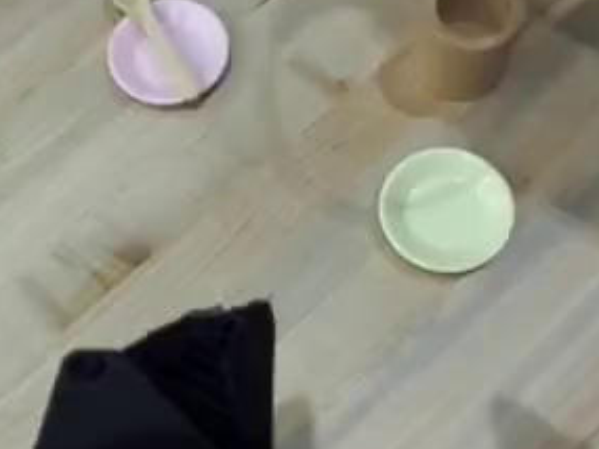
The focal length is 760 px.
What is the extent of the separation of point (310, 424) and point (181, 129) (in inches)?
8.03

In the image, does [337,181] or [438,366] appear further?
[337,181]

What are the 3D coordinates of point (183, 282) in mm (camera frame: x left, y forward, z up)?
(69, 456, -35)

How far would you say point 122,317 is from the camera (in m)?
0.449

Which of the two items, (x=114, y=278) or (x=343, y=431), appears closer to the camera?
(x=343, y=431)

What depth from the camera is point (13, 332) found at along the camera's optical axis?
0.448 m

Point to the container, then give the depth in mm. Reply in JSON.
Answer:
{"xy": [471, 32], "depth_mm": 486}

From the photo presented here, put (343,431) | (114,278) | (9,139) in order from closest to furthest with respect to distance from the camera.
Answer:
(343,431)
(114,278)
(9,139)

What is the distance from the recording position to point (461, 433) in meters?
0.422

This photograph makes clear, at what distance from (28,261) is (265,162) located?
15.9 centimetres

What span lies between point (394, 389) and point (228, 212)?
0.146 m

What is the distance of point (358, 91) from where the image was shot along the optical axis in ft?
1.639

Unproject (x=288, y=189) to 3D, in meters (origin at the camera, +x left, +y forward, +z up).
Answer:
(0.007, 0.476, 0.021)

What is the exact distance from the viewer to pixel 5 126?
0.497 meters

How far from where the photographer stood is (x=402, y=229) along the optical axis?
0.459m

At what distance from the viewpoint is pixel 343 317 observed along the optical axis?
0.446m

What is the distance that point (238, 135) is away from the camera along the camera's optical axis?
491 millimetres

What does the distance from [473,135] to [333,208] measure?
101 mm
